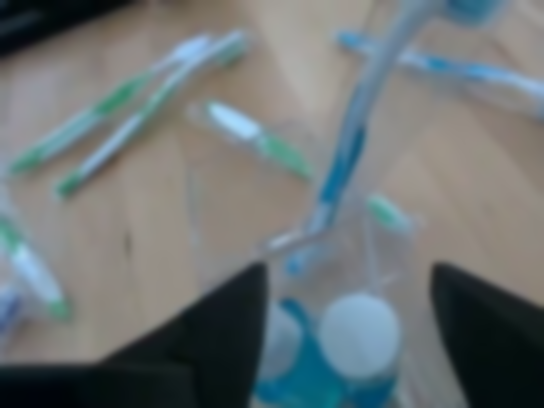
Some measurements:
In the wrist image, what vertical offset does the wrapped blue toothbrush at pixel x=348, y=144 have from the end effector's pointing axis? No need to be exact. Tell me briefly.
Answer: Offset is 0.03 meters up.
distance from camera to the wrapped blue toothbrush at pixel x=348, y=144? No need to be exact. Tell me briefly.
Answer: About 0.12 meters.
